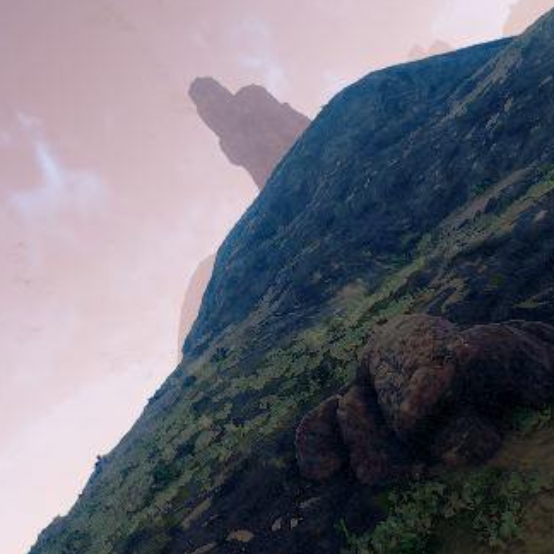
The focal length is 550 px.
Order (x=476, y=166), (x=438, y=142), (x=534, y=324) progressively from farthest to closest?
(x=438, y=142)
(x=476, y=166)
(x=534, y=324)

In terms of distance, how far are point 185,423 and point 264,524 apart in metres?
9.67

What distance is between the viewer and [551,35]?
96.9ft

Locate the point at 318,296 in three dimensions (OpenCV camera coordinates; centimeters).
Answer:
(203, 119, 2813)

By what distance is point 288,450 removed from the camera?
13.0 m

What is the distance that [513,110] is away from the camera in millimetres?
27481

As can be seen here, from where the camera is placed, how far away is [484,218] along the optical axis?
21.7m

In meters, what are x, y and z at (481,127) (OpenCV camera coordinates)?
(10.01, -7.14, 29.33)

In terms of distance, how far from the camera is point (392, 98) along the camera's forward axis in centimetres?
4366

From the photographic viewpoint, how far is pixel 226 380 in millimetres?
21586

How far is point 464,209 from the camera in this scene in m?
25.2

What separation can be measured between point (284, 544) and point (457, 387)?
4.46 m

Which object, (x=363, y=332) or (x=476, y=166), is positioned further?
(x=476, y=166)

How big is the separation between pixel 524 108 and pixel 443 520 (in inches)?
902

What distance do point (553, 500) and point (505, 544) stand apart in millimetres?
907

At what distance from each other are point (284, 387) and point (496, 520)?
33.4ft

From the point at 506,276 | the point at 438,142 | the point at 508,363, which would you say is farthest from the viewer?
the point at 438,142

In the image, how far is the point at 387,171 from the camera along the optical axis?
33.9 m

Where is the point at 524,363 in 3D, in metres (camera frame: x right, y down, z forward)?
(4.39, 1.62, 10.04)

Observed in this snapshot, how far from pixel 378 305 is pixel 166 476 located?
8810 mm

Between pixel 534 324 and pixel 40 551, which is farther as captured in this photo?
pixel 40 551

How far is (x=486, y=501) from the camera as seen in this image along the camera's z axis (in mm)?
8307

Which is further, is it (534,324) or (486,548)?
(534,324)
